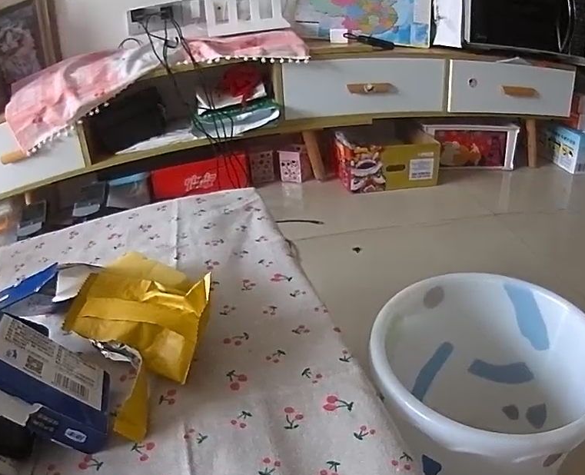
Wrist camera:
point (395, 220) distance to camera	46.5 inches
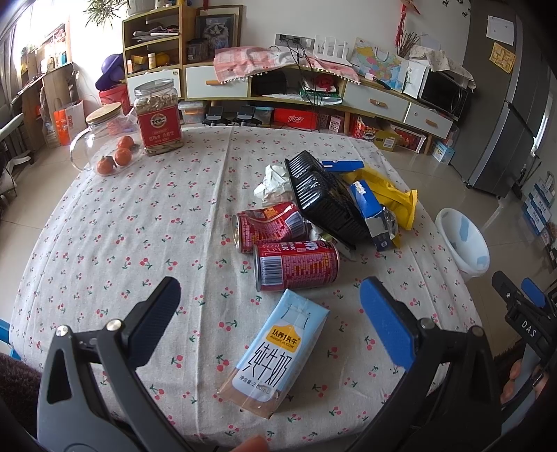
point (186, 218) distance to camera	11.2 inches
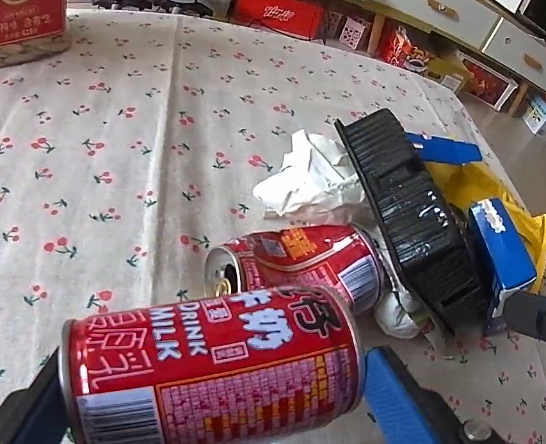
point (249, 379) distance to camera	3.7 inches
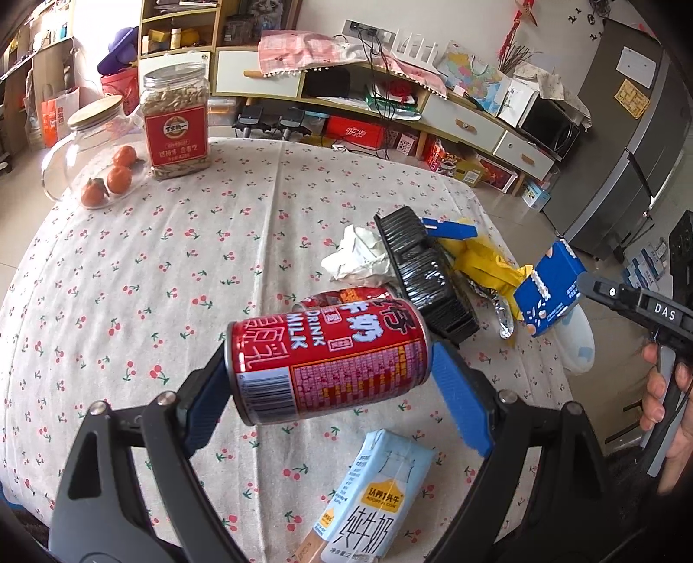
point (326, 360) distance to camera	3.6 inches
